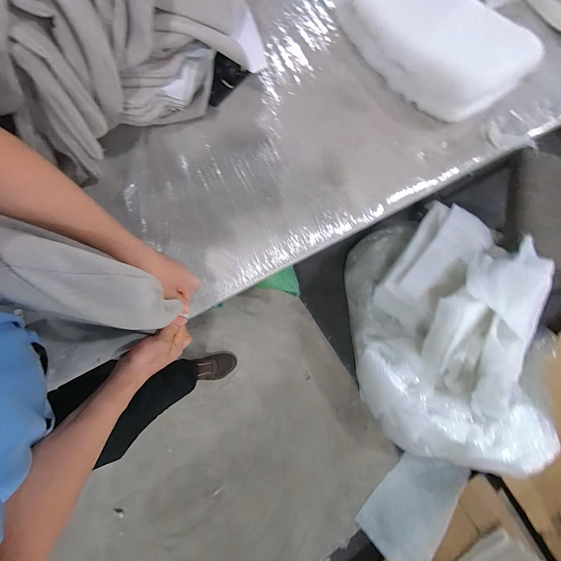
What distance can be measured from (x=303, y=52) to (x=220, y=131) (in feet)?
1.072

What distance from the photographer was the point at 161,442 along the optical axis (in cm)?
115.2

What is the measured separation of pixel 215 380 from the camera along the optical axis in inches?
46.55

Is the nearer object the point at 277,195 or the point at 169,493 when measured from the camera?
the point at 277,195

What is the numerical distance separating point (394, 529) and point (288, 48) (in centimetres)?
169.8

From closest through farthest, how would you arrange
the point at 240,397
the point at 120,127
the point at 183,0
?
the point at 183,0, the point at 120,127, the point at 240,397

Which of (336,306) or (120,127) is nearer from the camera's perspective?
(120,127)

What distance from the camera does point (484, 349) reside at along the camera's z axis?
744mm

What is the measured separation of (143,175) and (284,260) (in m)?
0.349

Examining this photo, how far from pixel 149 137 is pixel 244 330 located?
897 millimetres

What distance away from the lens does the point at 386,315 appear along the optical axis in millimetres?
1011

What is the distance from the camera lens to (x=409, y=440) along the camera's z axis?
994 mm

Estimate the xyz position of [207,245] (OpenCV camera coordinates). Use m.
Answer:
(-0.148, -0.072, 0.537)

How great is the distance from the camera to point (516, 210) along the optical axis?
3.259ft

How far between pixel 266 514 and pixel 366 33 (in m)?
1.666

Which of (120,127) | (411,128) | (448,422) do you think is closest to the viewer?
(120,127)

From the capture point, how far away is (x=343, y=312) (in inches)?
50.85

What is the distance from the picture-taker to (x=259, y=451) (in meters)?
1.167

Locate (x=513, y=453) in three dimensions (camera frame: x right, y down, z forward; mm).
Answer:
(725, 534, 826)

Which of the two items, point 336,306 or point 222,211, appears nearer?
point 222,211

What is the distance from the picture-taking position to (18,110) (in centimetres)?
36.0

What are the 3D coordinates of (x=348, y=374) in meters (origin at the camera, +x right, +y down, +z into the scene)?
(0.317, 0.433, 1.233)

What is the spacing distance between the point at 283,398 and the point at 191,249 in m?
0.925
